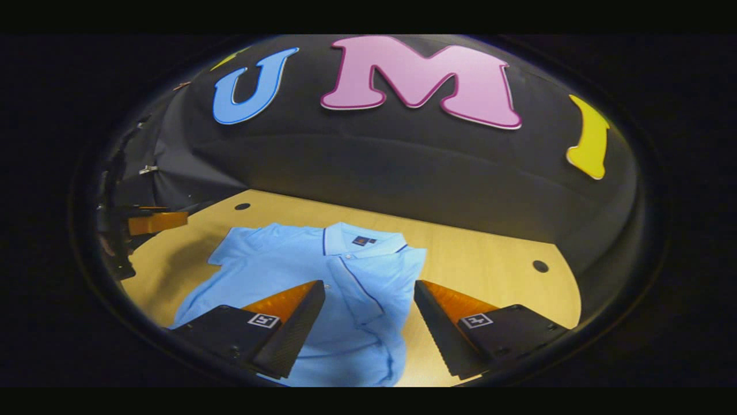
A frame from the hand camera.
Depth comparison between the spot at pixel (436, 106) and the spot at pixel (441, 170): which is farther?
=> The spot at pixel (441, 170)
What depth does the camera see the spot at pixel (259, 256) at? Use cm.
=> 30.8 cm
the depth at the spot at pixel (436, 150)? Use cm.
=> 29.9 cm
By how much does the camera's distance to the spot at pixel (375, 196) exceed its distance to the spot at pixel (407, 242)? Use cm.
=> 6.1 cm
The spot at pixel (395, 175) — depth? Use cm.
=> 37.8 cm
